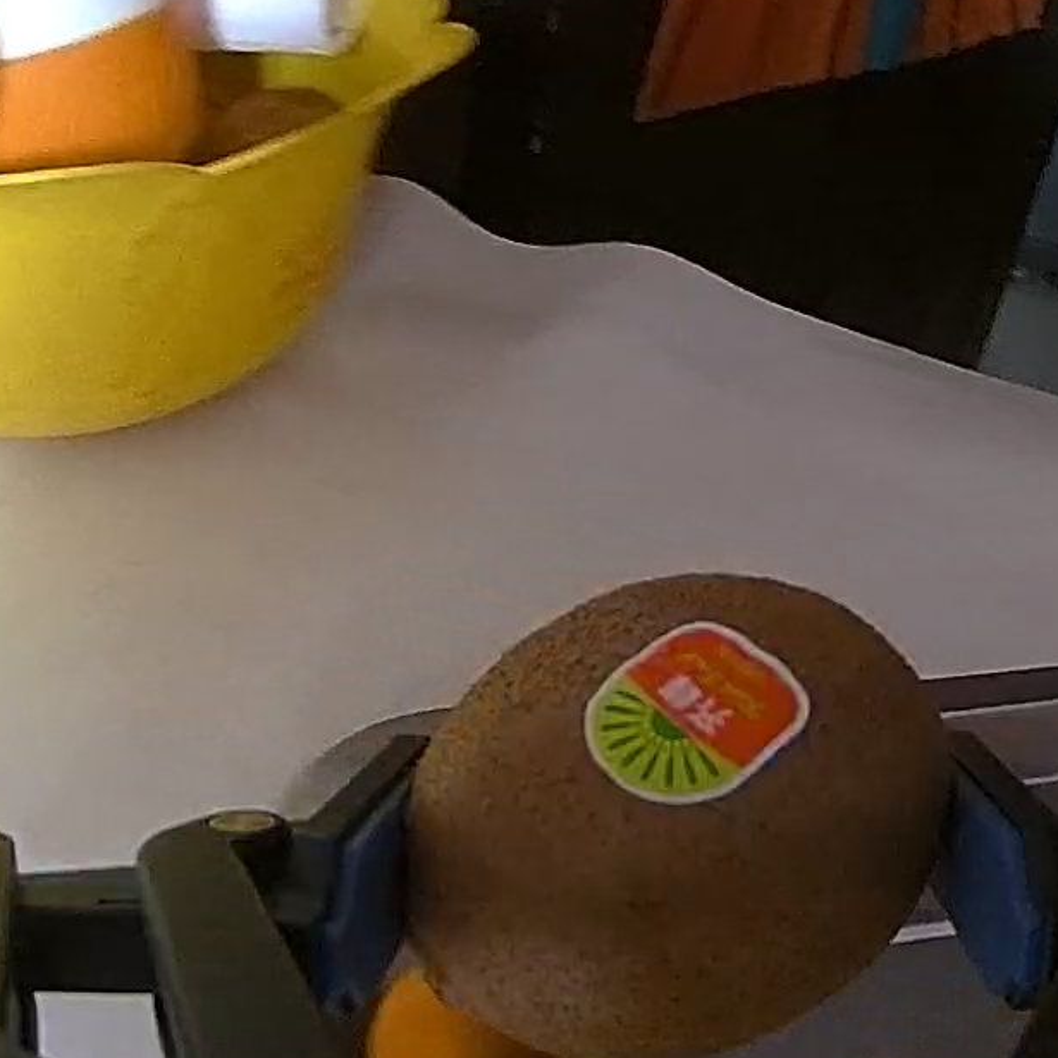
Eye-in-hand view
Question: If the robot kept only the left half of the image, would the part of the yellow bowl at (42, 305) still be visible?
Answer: Yes.

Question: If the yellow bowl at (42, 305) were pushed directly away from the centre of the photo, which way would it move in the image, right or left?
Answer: Left.

